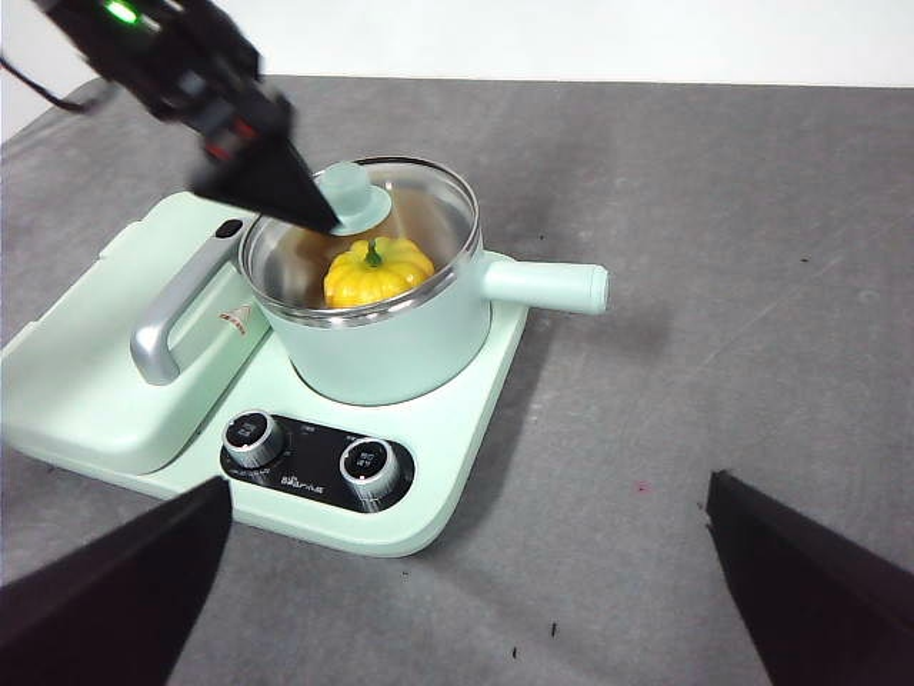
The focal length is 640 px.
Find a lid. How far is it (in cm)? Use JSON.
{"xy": [433, 213], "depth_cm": 44.6}
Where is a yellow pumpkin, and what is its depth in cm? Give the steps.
Pixel: (379, 267)
Edges: (324, 278), (430, 261)
Span in the image = sqrt((430 - 324)^2 + (278 - 261)^2) = 107 px
Real span ≈ 7.7 cm
Distance = focal length * real span / span in the image = 640 * 7.7 / 107 = 46.1 cm
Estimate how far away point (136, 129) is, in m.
0.865
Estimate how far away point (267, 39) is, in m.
0.888
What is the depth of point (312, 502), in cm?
39.3
